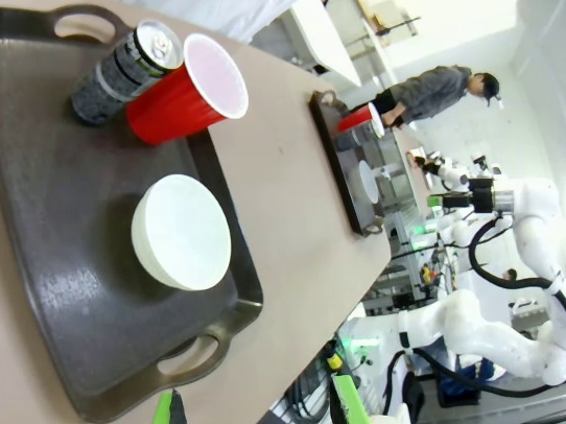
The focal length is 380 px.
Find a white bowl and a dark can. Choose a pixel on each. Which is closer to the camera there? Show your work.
White bowl: at (180, 230), depth ≈ 34.9 cm
Dark can: at (120, 75), depth ≈ 28.2 cm
Comparison: 28.2 < 34.9
Closer: dark can
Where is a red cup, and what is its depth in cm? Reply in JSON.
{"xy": [180, 95], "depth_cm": 34.1}
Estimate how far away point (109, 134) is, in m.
0.38
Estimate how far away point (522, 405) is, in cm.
289.3
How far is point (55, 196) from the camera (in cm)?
31.5
